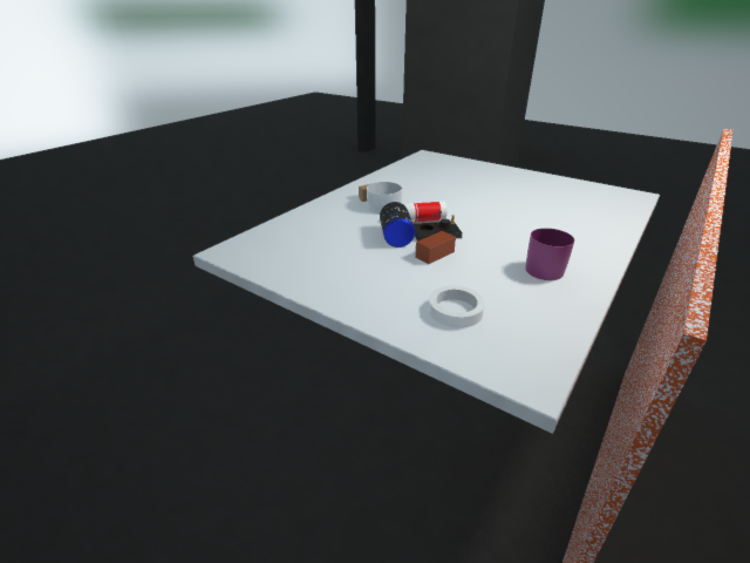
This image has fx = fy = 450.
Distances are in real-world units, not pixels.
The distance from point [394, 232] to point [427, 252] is 10.0cm.
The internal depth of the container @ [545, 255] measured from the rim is 7.8cm.
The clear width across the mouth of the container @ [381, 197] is 9.5cm.
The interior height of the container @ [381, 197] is 5.8cm.
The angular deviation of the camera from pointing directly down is 58°.
